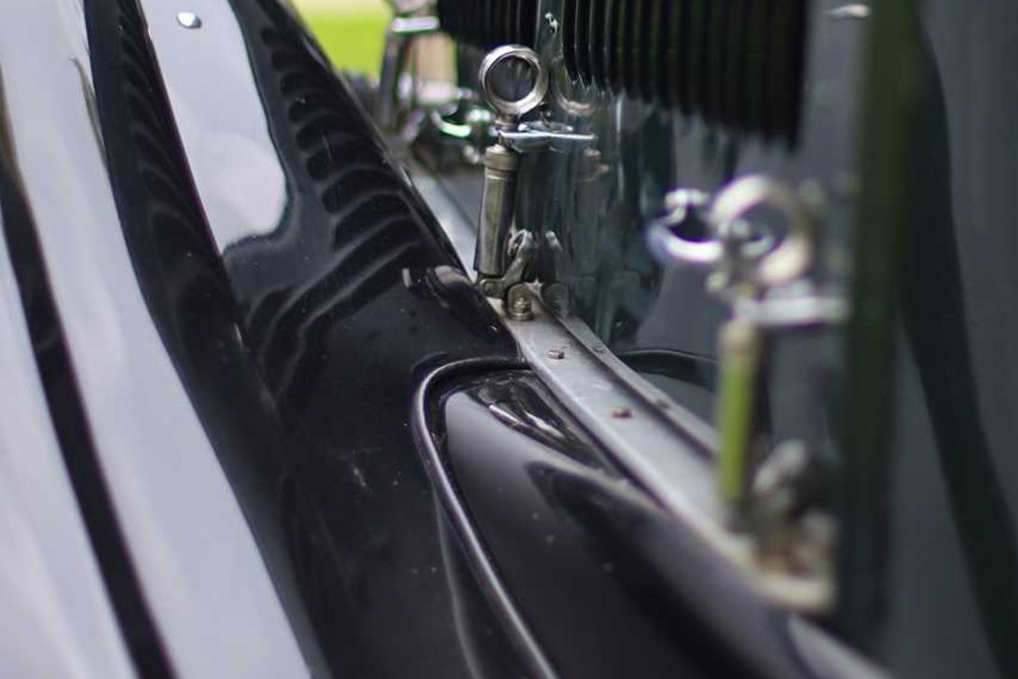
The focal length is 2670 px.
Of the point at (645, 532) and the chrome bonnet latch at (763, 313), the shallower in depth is the chrome bonnet latch at (763, 313).
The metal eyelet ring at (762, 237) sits 988 mm from the camera.
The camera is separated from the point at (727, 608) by 1009 mm.
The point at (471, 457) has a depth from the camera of 1159 mm.
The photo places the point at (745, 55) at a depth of 1013 mm.
